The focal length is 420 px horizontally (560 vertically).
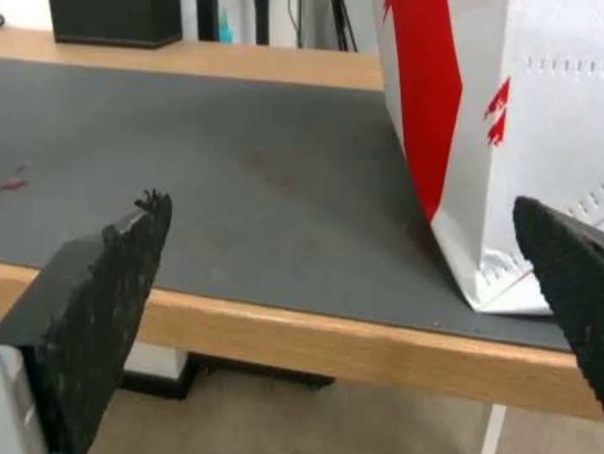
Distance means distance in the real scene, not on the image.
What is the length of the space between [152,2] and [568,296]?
801mm

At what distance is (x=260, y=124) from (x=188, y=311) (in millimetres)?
244

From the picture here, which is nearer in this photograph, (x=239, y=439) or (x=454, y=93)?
(x=454, y=93)

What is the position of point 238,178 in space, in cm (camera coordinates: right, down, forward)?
(-5.4, -3.1, 35.7)

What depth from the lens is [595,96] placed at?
0.636 ft

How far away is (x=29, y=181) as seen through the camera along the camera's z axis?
13.39 inches

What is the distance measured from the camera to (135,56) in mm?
716

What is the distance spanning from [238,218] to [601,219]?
0.228m

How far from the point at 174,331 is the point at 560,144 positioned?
23.0cm

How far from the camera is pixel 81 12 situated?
2.499 feet

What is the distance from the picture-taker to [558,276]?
106 mm

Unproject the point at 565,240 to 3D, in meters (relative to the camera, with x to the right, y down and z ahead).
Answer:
(0.067, 0.003, 0.103)

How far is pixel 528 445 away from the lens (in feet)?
3.682

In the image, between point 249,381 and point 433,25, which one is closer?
point 433,25

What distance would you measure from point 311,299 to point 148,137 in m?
0.252

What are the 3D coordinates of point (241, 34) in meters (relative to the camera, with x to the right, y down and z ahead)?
(-0.212, -0.510, 1.443)

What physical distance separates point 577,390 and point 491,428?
881 mm

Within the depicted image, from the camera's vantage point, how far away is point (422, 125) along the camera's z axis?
0.240 metres

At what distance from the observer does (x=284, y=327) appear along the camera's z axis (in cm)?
24.1

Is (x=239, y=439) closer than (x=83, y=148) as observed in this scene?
No

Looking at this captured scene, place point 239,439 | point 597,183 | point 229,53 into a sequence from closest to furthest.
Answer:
point 597,183
point 229,53
point 239,439

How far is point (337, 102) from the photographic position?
0.526 meters

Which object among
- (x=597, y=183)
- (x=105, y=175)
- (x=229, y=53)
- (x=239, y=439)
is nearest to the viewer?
(x=597, y=183)
